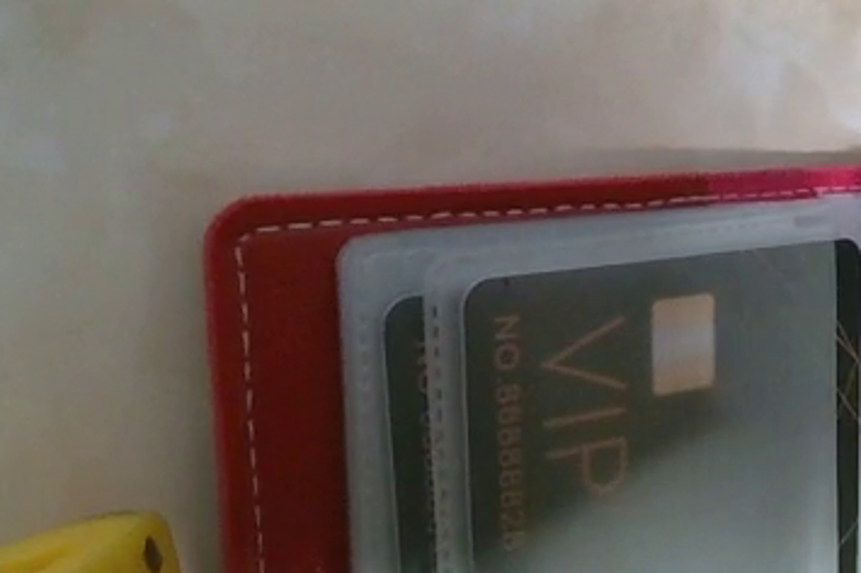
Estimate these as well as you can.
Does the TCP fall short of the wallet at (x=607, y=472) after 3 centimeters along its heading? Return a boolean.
False
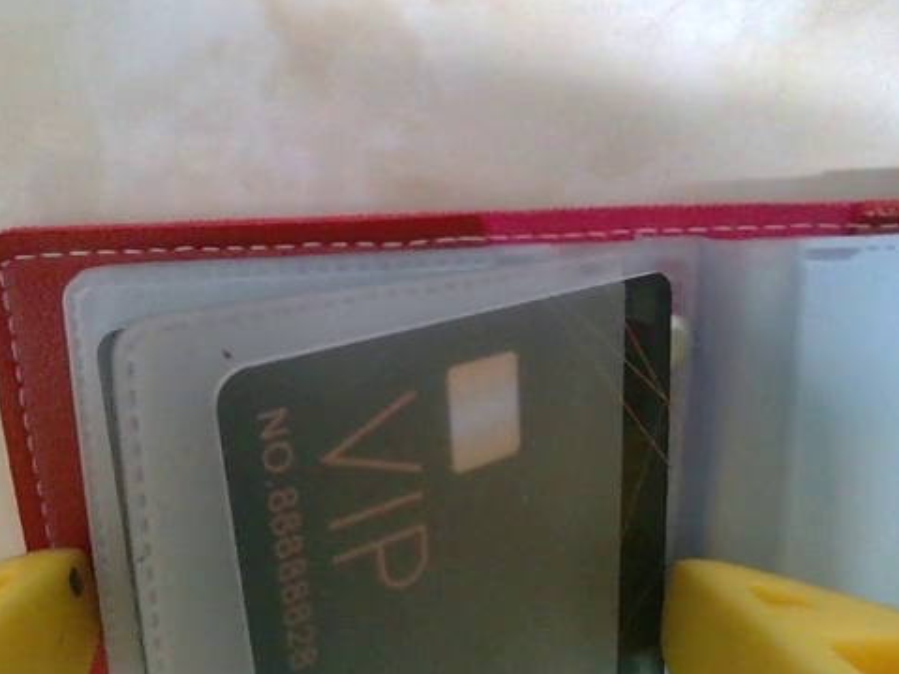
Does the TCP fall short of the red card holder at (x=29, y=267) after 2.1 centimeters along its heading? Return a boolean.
False
